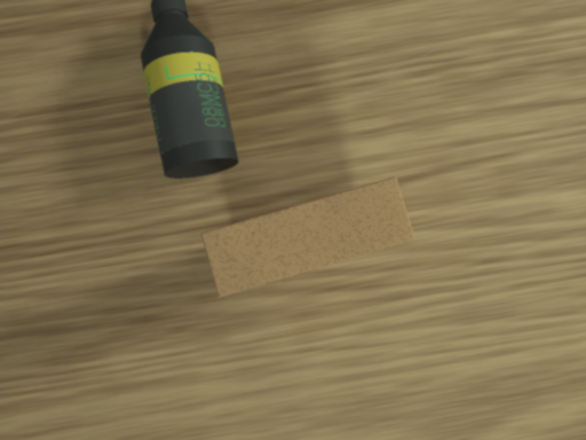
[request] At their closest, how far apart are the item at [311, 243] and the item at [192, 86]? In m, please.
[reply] 0.06 m
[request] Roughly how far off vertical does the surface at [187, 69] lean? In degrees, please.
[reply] 73°
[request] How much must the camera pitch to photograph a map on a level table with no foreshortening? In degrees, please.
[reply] 4°
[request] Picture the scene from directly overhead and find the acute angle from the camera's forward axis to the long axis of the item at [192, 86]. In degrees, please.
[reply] 11°
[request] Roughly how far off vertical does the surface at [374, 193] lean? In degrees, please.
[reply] 90°
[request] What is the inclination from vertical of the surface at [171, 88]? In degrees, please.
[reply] 78°
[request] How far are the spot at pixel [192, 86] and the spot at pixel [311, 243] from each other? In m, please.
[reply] 0.19 m
